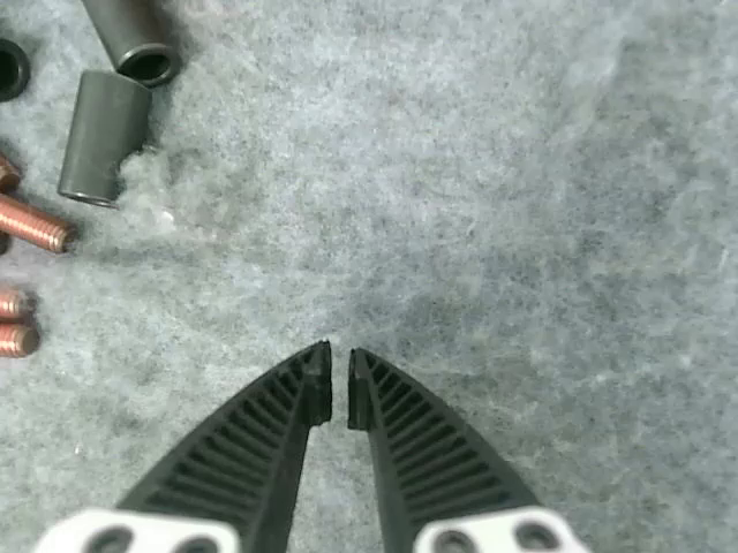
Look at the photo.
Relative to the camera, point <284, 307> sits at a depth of 150 millimetres.
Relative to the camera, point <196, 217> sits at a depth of 152 millimetres.
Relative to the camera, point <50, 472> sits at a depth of 152 millimetres.
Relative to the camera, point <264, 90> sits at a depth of 153 millimetres.
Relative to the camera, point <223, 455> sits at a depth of 93 millimetres.
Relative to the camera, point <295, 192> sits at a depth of 151 millimetres.
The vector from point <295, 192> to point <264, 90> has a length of 32 millimetres.
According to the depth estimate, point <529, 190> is 143 millimetres from the camera.
